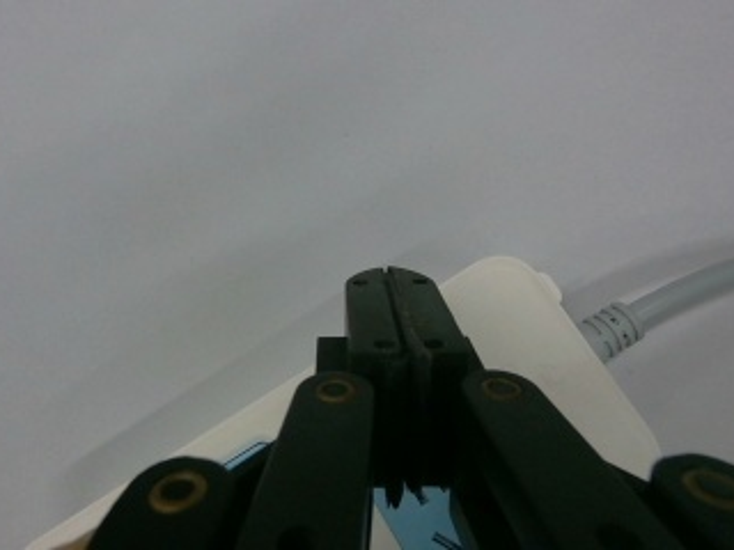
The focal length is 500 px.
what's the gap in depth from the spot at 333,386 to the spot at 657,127 Roughly 9.4 cm.
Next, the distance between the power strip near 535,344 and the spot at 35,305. Roughly 16.7 cm.
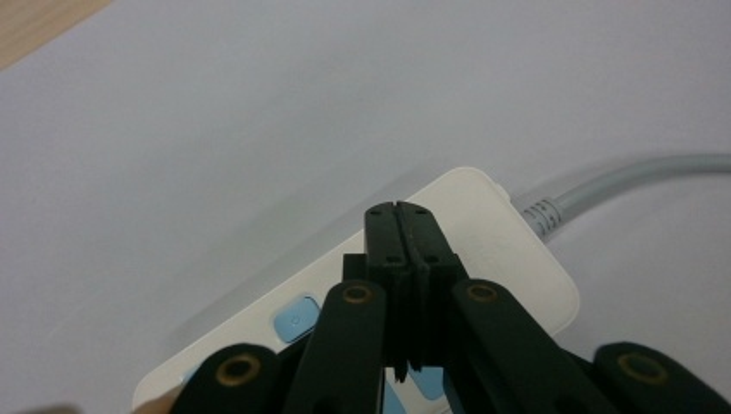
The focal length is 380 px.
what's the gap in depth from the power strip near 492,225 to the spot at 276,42 Roughly 7.0 cm.
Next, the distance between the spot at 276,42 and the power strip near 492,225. Roughly 15.7 cm.
